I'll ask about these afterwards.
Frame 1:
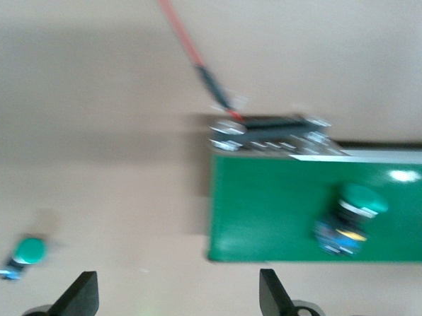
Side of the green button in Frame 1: right.
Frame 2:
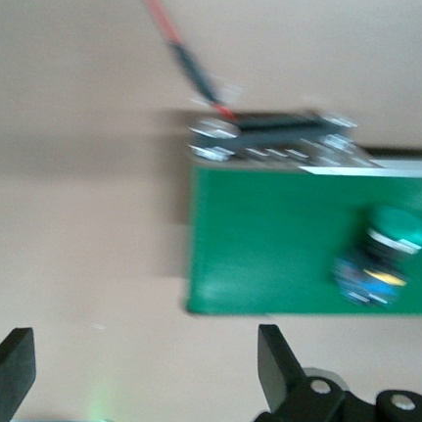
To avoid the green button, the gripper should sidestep left.
